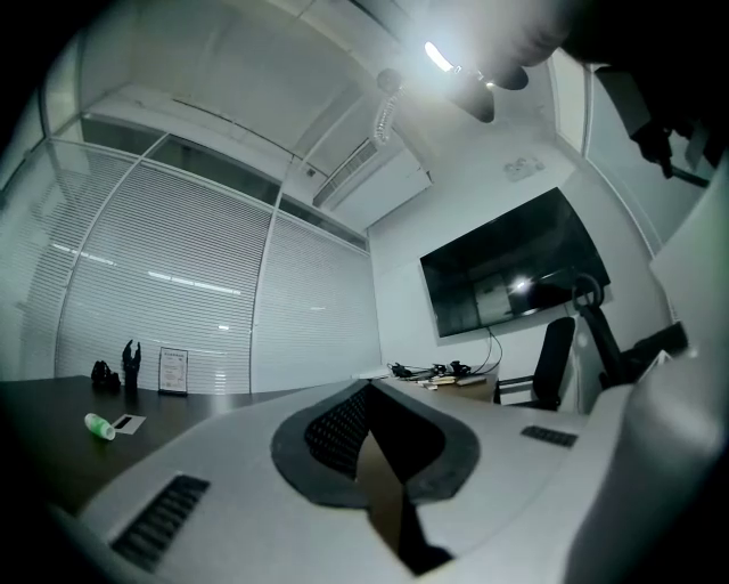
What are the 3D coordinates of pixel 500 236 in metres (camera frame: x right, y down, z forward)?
(0.933, -0.406, 1.009)

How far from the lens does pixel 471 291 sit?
114.8 cm

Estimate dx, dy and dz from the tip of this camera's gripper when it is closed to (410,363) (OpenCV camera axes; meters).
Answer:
(0.402, 0.623, 1.475)

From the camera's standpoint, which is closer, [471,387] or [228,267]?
[471,387]

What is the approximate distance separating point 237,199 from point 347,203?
1145 mm

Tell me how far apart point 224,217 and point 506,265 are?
6.733ft

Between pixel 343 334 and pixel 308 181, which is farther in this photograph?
pixel 308 181

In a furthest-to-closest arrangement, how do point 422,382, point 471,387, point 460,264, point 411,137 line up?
point 411,137
point 460,264
point 422,382
point 471,387

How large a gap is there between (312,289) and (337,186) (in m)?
1.109

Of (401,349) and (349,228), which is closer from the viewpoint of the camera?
(401,349)

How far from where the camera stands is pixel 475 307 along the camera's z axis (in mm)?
1109

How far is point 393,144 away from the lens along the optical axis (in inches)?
49.27

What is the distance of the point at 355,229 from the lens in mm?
2195

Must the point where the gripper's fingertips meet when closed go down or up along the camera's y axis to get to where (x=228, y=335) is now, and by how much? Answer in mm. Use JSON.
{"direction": "down", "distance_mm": 207}

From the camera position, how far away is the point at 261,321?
1063 millimetres

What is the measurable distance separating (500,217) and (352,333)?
158.9 cm

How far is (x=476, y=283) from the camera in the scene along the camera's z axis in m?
1.121

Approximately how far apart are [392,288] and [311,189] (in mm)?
1492

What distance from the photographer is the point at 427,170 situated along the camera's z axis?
1.853m

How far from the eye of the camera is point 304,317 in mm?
1322

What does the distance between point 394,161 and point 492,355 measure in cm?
186.6

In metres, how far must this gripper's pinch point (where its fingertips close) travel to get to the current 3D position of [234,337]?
1.186

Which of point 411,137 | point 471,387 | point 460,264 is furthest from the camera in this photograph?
point 411,137

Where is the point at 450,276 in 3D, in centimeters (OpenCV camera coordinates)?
(64.7, -13.7, 128.0)

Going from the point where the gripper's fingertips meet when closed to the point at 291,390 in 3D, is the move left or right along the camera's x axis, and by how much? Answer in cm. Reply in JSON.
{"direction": "left", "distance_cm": 53.1}

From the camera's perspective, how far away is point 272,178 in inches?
55.40

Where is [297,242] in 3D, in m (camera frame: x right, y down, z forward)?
(-0.645, -0.472, 1.470)
